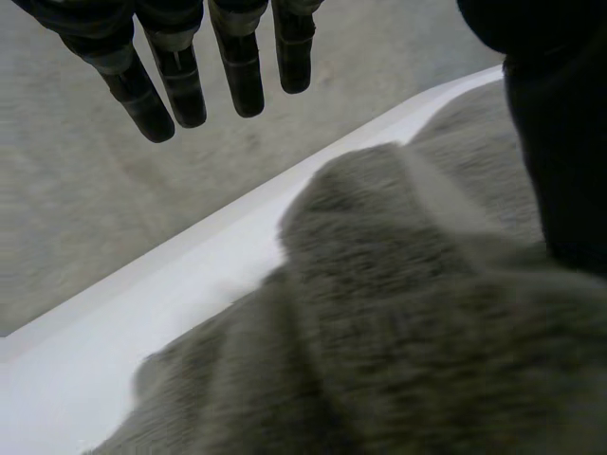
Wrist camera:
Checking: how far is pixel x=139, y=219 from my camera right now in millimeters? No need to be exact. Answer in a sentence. It's about 541 millimeters away.
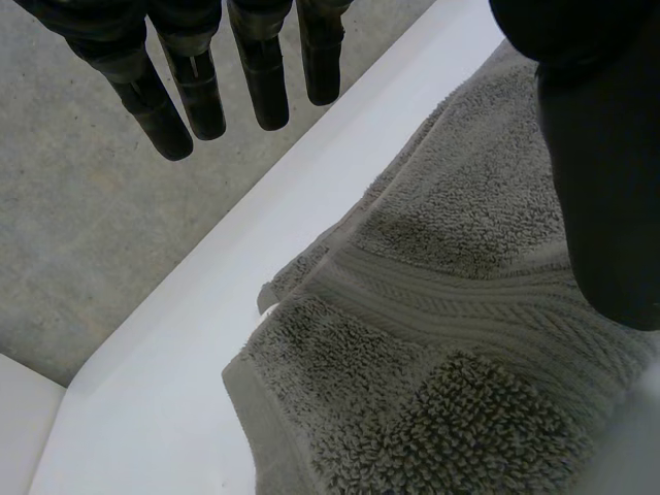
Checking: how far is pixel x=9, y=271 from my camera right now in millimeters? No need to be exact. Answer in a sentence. It's about 519 millimeters away.
